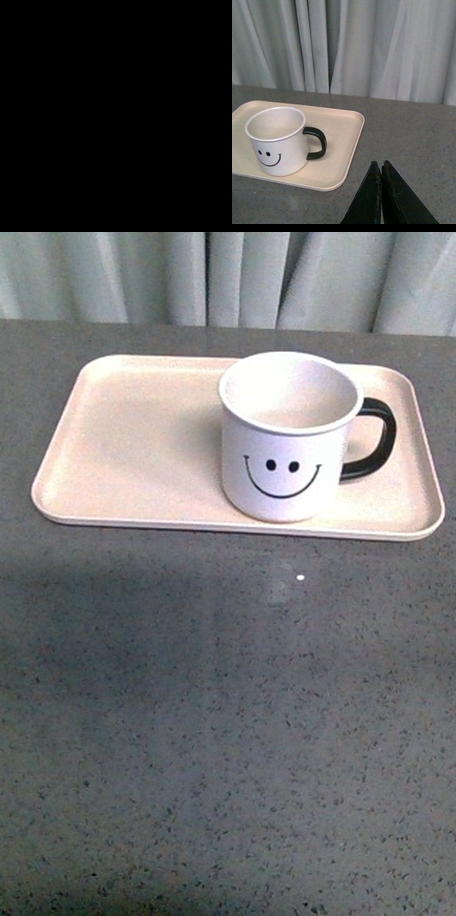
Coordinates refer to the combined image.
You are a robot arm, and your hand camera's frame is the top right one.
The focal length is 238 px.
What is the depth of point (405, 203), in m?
0.073
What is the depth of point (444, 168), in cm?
41.4
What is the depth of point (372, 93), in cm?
62.0
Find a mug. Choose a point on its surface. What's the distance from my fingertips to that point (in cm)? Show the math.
Where the fingertips would meet: at (380, 168), depth ≈ 10.0 cm
Mug: at (277, 141), depth ≈ 34.2 cm
Forward = object depth - fingertip depth = 34.2 - 10.0 = 24.2 cm
Right of the fingertips ≈ -13.0 cm
Down from the fingertips ≈ 1.5 cm
Straight-line distance = √(forward² + right² + down²) = √(24.2² + (-13.0)² + 1.5²) = 27.5 cm
